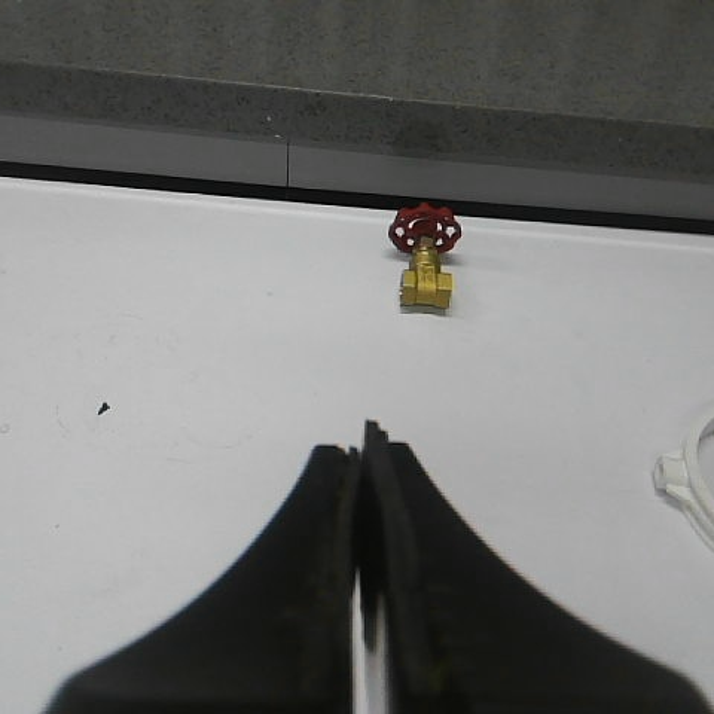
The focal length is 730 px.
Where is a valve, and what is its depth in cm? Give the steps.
Pixel: (424, 231)
Edges: (419, 303), (426, 204)
Size in pixels = √((426 − 419)² + (303 − 204)²) = 99 px
True size ≈ 7.3 cm
Depth = focal length × true size / size in pixels = 730 × 7.3 / 99 = 53.8 cm
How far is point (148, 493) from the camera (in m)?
0.38
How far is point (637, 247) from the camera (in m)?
0.58
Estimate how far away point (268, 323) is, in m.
0.48
